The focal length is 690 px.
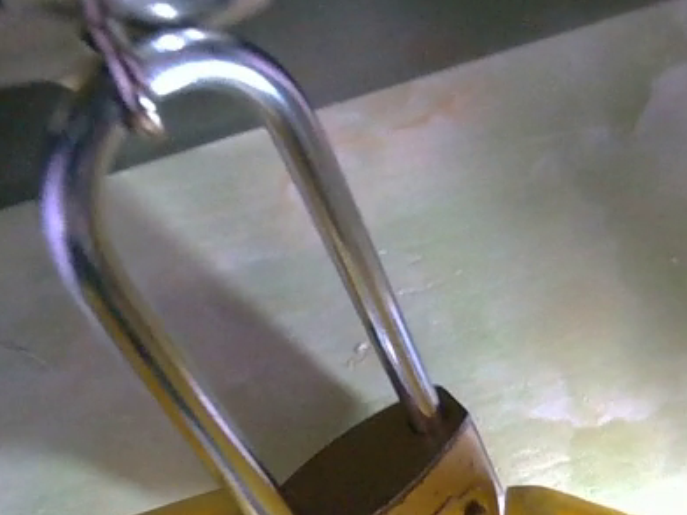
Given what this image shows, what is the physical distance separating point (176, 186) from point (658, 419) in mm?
85

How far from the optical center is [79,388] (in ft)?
0.330

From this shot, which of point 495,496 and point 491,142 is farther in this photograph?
point 491,142

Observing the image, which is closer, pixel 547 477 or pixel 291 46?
pixel 291 46

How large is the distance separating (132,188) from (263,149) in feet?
0.066

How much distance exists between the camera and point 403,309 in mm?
106

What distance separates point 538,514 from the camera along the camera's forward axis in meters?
0.079

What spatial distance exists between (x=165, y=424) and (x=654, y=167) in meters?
0.088

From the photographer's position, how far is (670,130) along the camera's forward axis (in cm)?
11.3

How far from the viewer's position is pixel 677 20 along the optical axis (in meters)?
0.114

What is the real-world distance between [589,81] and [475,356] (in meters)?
0.049

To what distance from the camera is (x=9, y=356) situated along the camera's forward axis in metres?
0.100

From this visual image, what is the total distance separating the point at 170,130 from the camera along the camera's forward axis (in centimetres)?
9.6

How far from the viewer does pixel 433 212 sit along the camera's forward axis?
0.108 m

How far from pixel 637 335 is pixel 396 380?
0.050m

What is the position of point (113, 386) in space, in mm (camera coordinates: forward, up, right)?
(101, -19, -33)

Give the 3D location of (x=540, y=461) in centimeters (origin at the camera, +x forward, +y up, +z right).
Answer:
(10.8, -3.3, 3.1)

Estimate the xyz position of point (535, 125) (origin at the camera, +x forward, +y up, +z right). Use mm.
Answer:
(110, 21, 31)

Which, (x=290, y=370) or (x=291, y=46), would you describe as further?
(x=290, y=370)

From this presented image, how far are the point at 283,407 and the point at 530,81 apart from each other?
0.065 metres

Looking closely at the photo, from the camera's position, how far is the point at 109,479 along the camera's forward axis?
0.101 meters
